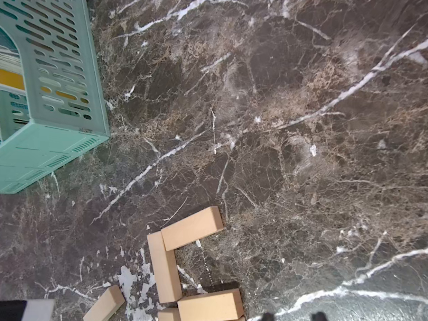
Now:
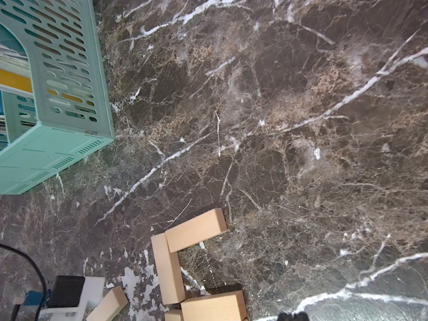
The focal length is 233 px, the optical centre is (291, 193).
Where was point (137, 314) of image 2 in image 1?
[134, 313]
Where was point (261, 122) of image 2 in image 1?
[257, 119]
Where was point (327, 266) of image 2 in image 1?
[324, 264]
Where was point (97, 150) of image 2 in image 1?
[92, 148]
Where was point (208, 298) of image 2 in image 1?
[205, 296]
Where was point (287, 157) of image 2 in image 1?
[283, 154]
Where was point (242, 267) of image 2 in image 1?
[238, 265]
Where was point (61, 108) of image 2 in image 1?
[55, 105]
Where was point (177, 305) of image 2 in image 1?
[174, 303]
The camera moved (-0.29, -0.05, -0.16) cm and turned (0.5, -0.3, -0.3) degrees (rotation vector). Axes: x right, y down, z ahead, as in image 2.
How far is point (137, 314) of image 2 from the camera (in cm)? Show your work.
Match in image 1: (134, 313)
Lens distortion: small, but non-square pixels can throw off triangulation
Depth by eye ≈ 36.0 cm
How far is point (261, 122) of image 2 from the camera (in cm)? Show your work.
Match in image 1: (257, 119)
Lens distortion: small, but non-square pixels can throw off triangulation
Depth by eye ≈ 27.3 cm
